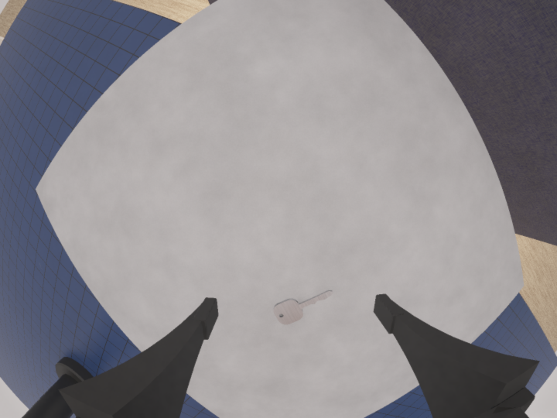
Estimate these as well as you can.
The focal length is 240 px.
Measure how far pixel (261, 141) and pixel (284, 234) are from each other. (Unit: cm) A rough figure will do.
8 centimeters

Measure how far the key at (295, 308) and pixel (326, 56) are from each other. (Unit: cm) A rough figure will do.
22 centimeters

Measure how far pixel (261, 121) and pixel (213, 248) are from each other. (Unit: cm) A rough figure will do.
11 centimeters

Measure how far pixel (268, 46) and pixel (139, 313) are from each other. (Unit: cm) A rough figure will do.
29 centimeters

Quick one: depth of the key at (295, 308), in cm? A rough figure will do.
20 centimeters

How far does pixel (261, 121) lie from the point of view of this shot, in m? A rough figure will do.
0.19 meters

